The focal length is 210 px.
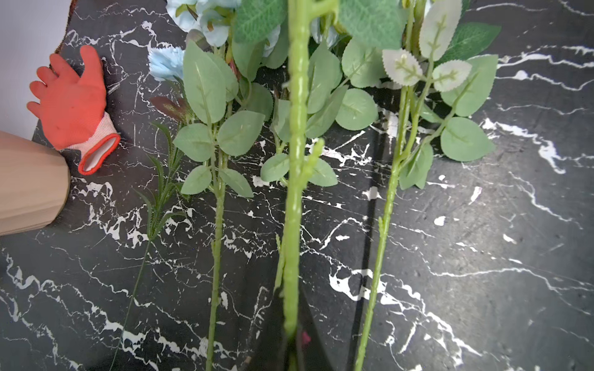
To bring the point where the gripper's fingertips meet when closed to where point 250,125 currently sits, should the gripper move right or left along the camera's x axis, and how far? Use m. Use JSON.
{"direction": "left", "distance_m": 0.031}

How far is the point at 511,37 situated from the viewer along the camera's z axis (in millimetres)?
161

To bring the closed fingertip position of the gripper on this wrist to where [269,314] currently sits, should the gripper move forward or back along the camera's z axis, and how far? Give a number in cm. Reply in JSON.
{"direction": "back", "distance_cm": 2.8}

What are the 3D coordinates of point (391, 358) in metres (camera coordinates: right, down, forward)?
(0.076, 0.125, 0.156)

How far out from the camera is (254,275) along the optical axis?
0.19 meters

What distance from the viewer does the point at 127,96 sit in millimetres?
276

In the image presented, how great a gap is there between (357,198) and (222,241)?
136mm

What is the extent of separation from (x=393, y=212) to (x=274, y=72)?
6.74 inches

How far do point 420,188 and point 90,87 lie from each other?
1.328 ft

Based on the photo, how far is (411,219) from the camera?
16.4 cm

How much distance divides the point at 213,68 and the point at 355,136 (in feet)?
0.41

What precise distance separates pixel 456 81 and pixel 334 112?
0.271 ft

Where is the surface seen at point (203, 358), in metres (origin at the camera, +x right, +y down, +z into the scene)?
(-0.084, 0.159, 0.199)

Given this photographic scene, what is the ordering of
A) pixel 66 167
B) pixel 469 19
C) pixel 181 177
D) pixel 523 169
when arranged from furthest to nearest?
pixel 66 167 → pixel 181 177 → pixel 469 19 → pixel 523 169

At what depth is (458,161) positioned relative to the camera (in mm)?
161

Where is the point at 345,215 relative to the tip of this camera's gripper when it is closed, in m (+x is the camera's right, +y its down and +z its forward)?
(0.047, -0.023, 0.083)

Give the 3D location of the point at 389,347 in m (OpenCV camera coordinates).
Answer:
(0.075, 0.118, 0.158)

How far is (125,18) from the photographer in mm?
299

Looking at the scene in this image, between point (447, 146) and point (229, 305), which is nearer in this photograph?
point (447, 146)

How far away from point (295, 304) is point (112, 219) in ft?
0.95

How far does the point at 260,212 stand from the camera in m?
0.20

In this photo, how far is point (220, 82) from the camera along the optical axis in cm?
15.7

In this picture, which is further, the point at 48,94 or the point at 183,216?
the point at 48,94

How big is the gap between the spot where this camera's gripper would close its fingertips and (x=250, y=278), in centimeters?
11.3

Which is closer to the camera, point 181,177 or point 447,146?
point 447,146

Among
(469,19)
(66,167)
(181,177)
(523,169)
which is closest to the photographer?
(523,169)

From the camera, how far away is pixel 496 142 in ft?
0.51
